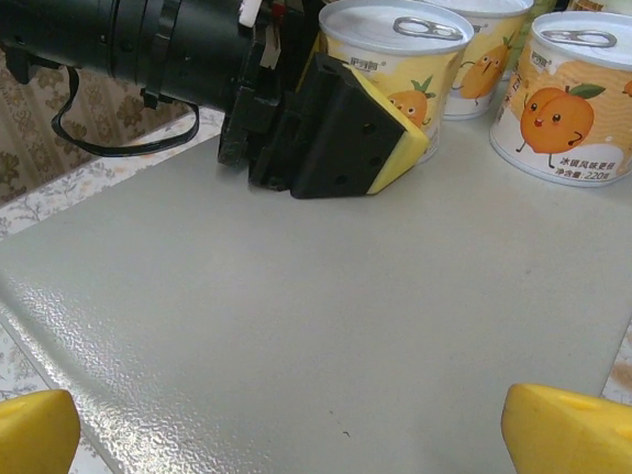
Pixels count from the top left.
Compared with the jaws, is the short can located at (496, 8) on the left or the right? right
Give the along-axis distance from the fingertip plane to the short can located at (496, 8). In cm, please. 18.8 cm
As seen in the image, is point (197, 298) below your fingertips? no
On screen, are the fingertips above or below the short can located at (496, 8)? below
